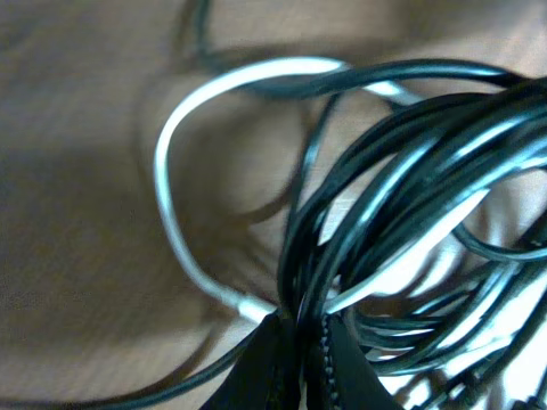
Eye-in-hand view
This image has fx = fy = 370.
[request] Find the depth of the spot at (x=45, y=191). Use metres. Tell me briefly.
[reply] Roughly 0.14 meters from the viewpoint.
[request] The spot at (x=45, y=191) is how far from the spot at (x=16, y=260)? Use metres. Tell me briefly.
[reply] About 0.03 meters.
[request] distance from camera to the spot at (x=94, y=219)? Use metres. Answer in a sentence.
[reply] Its depth is about 0.14 meters.
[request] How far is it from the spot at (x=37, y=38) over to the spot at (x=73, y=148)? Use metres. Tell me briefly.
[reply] Best guess: 0.04 meters.
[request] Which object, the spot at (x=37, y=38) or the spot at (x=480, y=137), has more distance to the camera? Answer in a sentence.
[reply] The spot at (x=37, y=38) lies farther out.
